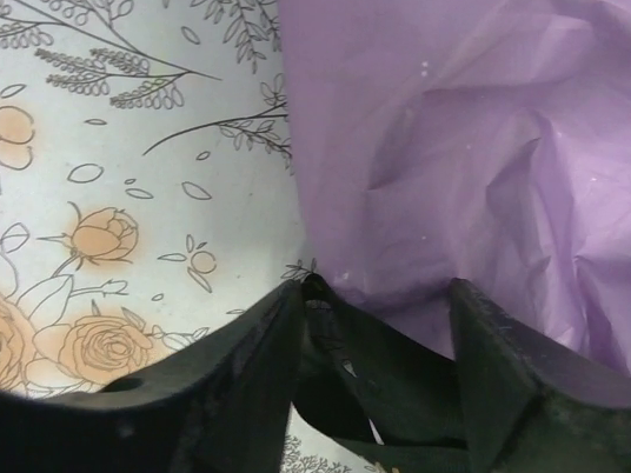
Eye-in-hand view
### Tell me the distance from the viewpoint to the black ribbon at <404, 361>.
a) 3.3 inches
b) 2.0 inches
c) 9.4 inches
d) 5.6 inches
d

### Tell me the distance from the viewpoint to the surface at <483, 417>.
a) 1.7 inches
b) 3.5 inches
b

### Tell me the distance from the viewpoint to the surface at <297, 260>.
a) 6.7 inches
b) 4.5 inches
a

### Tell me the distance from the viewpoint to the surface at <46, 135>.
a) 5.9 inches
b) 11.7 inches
a

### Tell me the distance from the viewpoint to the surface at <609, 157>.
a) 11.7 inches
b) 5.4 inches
b

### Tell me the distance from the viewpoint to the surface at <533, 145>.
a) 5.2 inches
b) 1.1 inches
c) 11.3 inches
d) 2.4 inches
a

